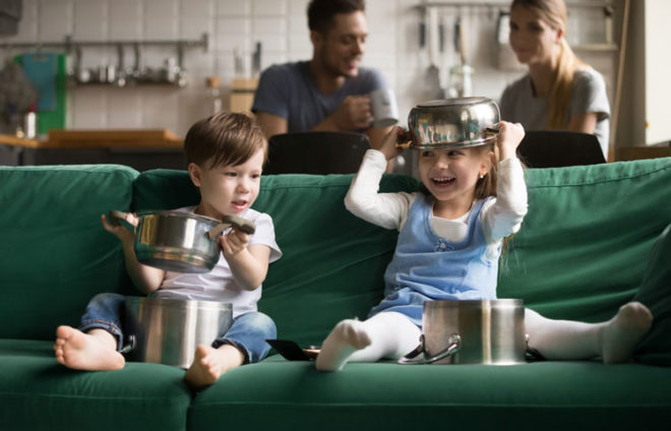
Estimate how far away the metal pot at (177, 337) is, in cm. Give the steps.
Edge pixels: (125, 314), (232, 321)
Actual size ≈ 22.2 cm
Size in pixels = √((232 - 125)² + (321 - 314)²) = 107 px
Focal length ≈ 800 px
Depth = focal length · actual size / size in pixels = 800 · 22.2 / 107 = 166.0 cm
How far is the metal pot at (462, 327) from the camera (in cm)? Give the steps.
Edge pixels: (398, 361), (524, 361)
Actual size ≈ 24.4 cm
Size in pixels = 524 - 398 = 126 px
Depth = focal length · actual size / size in pixels = 800 · 24.4 / 126 = 154.9 cm
